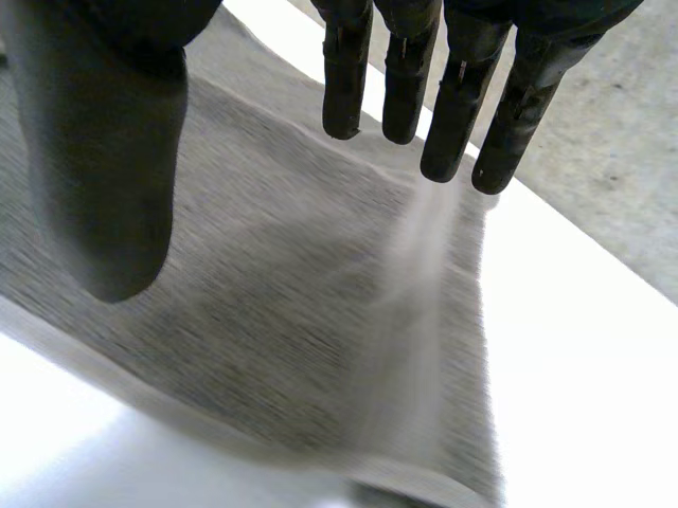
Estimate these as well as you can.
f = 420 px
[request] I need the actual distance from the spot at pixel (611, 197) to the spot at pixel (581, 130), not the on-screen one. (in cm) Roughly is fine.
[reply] 10 centimeters
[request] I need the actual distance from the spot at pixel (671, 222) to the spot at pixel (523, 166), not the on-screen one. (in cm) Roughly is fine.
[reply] 20 centimeters
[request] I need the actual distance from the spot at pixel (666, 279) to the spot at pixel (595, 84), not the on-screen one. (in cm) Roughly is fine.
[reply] 27 centimeters
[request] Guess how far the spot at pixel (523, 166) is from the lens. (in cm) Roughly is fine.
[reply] 62 centimeters
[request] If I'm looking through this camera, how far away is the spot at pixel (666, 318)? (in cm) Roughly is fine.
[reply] 46 centimeters
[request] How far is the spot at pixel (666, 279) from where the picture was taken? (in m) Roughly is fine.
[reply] 0.53 meters
